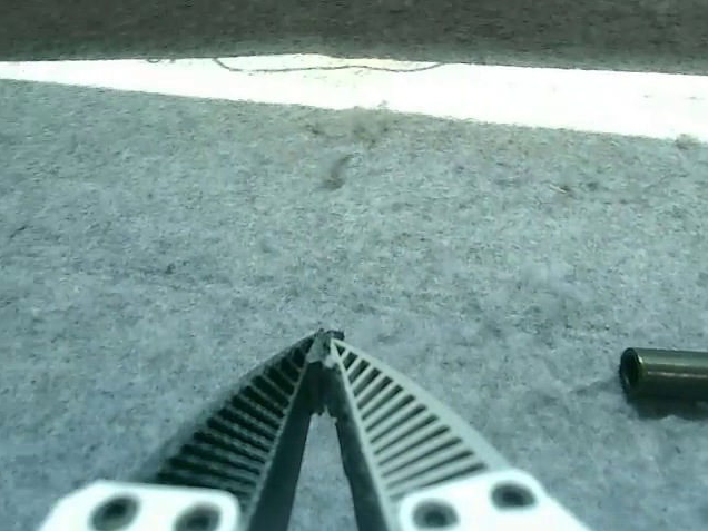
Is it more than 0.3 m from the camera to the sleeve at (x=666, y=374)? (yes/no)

No

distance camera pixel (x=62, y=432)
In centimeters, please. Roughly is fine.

Pixel (x=62, y=432) sits about 20 cm away.

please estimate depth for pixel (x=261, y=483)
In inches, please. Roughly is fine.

I'd say 3 in.

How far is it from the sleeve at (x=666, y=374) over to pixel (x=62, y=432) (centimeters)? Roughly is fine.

approx 23 cm

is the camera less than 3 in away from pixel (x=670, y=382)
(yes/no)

No

